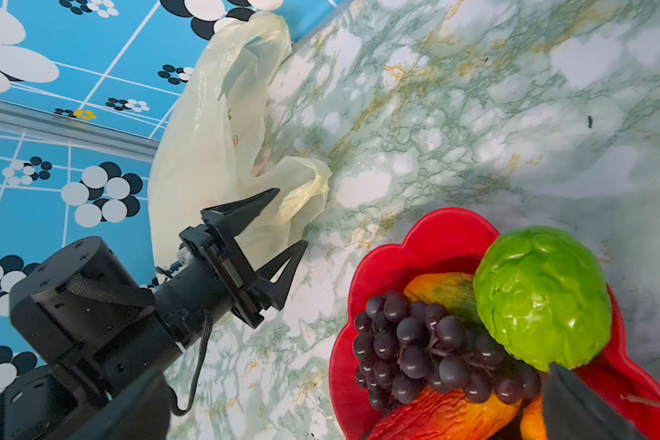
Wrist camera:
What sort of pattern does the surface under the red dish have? Green and white marbling with golden-brown veins
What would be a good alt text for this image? A black robot gripper above a marbled surface with a plastic bag and a red dish of colorful produce.
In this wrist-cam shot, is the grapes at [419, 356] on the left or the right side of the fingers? right
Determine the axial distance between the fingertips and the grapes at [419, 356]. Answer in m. 0.110
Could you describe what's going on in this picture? A black robotic gripper reaches over a marbled surface beside a crumpled, pale plastic bag. Nearby, a red dish holds dark grapes, a round green item and some orange and yellow produce. Bright blue tiles with black and white designs fill the left side.
